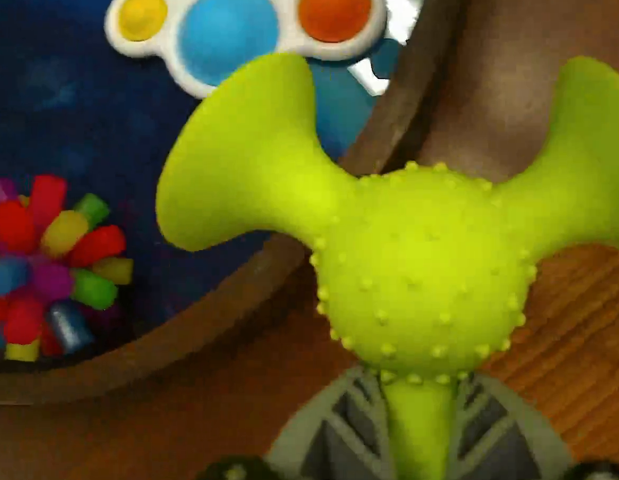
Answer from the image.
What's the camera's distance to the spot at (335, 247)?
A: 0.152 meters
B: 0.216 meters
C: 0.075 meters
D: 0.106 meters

D

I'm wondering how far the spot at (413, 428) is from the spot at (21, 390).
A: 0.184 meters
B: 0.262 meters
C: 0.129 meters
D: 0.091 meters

A

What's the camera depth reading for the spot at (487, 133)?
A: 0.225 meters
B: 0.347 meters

A

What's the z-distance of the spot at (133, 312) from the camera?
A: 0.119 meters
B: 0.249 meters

B

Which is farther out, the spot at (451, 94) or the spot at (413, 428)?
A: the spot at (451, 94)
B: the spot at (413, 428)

A

